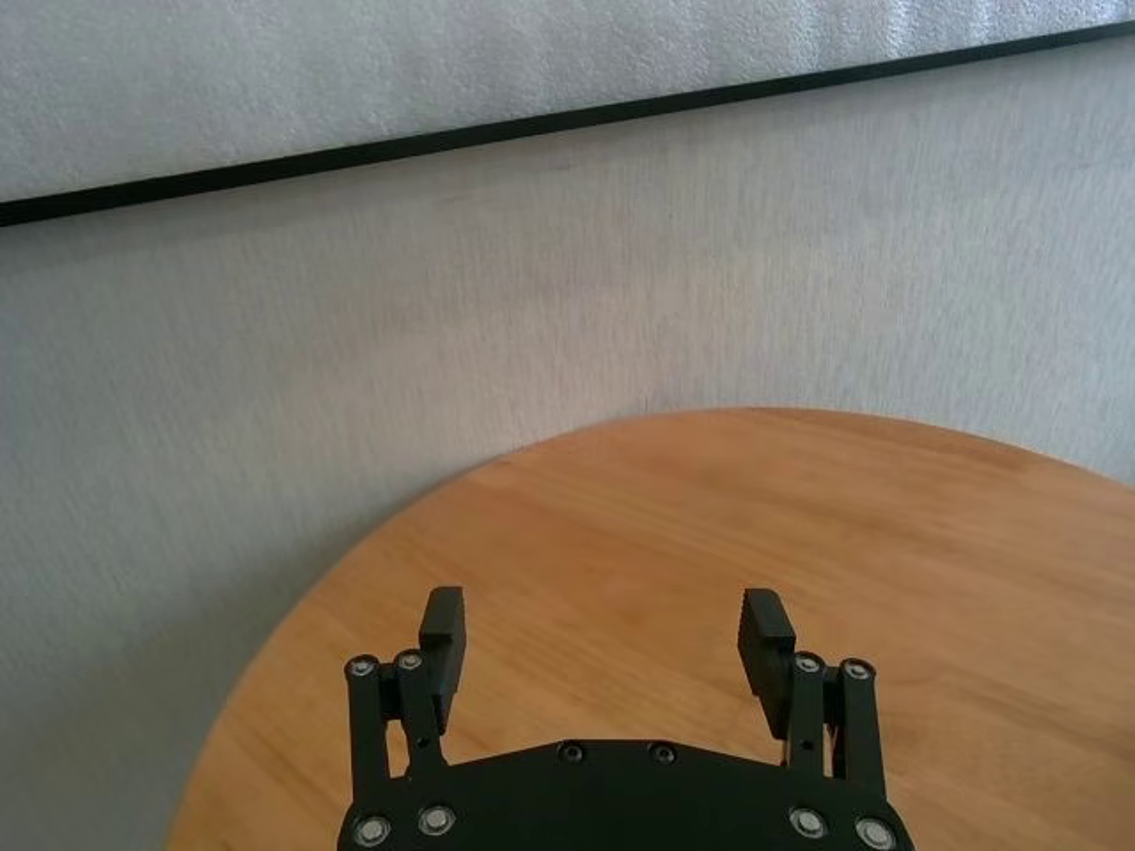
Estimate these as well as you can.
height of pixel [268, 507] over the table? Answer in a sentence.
Its height is 1.8 cm.
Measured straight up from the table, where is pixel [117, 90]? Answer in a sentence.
It's 29.2 cm up.
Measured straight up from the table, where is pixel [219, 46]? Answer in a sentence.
Its height is 30.6 cm.
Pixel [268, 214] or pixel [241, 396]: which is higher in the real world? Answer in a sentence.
Pixel [268, 214] is higher.
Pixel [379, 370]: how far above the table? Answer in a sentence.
It's 9.8 cm up.
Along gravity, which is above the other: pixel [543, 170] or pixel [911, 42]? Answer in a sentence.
It's pixel [911, 42].
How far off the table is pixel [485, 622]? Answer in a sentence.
It's 0.0 cm up.
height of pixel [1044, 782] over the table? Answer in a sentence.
It's 0.0 cm up.
